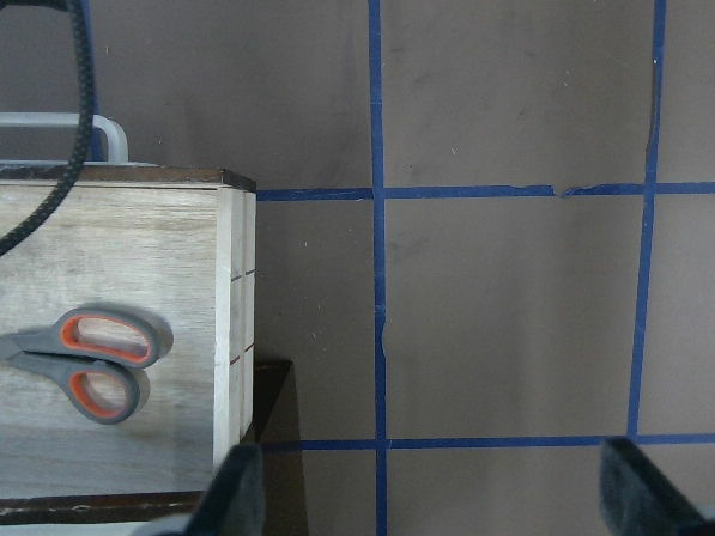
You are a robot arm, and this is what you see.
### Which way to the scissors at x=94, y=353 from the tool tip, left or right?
left

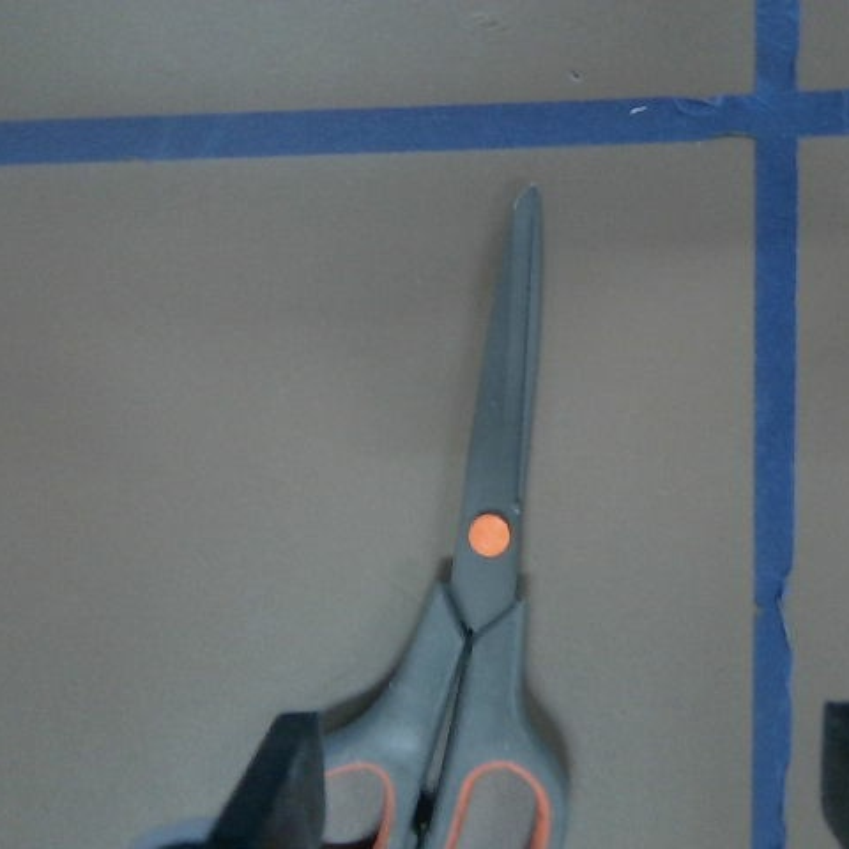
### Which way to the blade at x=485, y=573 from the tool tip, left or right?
left

